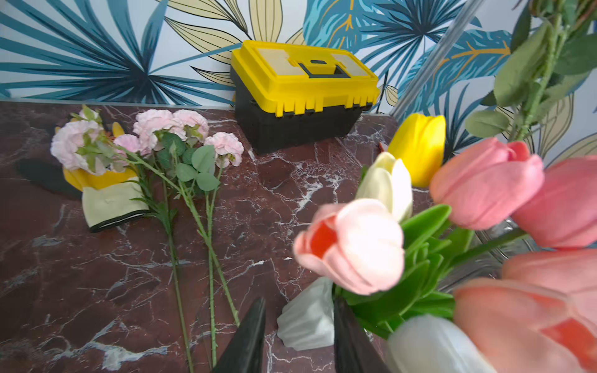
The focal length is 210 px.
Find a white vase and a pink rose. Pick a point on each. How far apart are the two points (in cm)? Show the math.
White vase: at (305, 320), depth ≈ 22.1 cm
Pink rose: at (349, 246), depth ≈ 6.5 cm
Difference in the image plane ≈ 11.6 cm
Depth difference = 22.1 − 6.5 = 15.6 cm
Total distance = √(difference in the image plane² + depth difference²) = √(11.6² + 15.6²) = 19.4 cm
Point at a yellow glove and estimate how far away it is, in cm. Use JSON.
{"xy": [110, 209], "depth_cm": 32.0}
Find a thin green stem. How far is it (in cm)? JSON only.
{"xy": [517, 233], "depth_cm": 11.4}
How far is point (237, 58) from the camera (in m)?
0.429
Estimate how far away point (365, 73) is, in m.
0.551
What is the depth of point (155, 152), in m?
0.363
